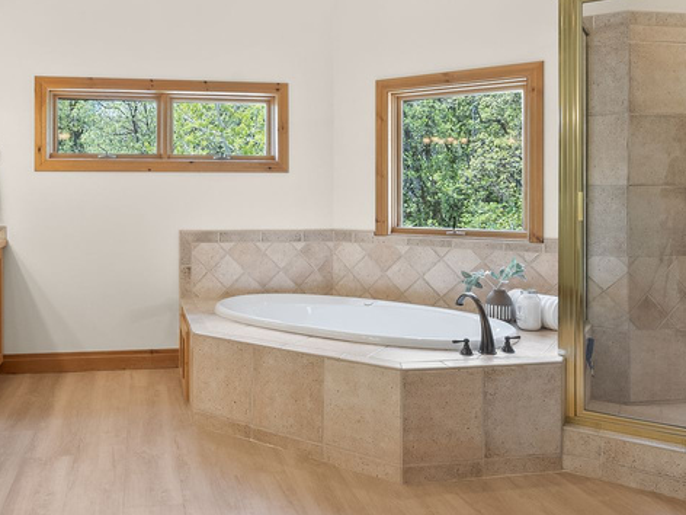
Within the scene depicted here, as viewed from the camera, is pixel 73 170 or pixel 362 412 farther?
pixel 73 170

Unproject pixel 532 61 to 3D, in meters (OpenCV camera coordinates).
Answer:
(1.04, -1.13, 3.87)

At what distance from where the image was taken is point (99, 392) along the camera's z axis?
11.8ft

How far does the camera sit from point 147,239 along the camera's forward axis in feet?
13.3

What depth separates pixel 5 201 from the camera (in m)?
3.78

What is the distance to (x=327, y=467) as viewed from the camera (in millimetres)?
2809

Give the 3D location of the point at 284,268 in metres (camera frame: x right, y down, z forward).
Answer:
(-0.42, 0.06, 4.28)

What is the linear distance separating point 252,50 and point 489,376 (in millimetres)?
2587

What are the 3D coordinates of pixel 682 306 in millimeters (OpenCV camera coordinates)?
(1319, 179, 2920)

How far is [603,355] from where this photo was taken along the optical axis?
116 inches

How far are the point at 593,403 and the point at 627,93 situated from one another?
1.29m

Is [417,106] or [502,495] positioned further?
[417,106]

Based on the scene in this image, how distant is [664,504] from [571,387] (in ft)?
1.62

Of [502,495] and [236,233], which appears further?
[236,233]

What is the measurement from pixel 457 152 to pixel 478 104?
1.02 feet

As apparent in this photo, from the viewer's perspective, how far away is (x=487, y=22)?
3.96 metres

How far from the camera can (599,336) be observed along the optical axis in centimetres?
296

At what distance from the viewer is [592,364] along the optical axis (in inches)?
116

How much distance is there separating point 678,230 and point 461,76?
160cm

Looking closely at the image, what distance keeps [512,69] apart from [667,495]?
7.51 ft

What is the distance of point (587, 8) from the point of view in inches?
114
